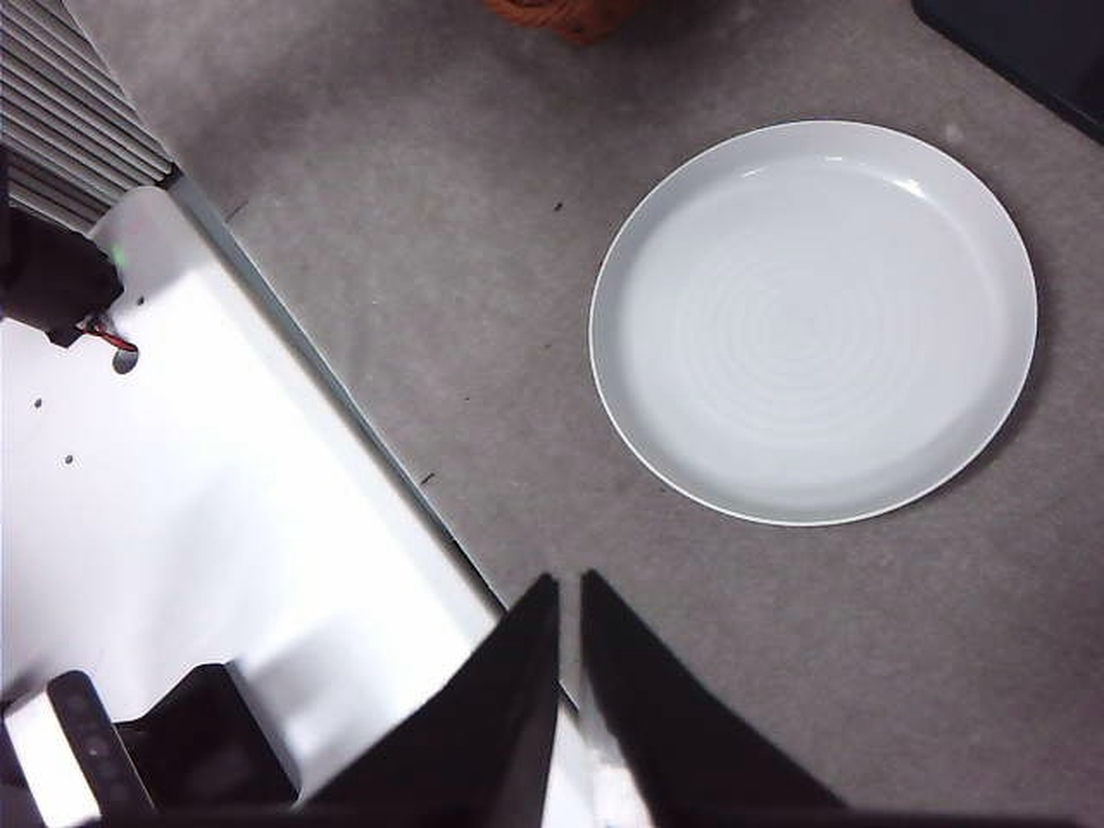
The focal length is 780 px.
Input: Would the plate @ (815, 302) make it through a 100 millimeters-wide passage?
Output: No
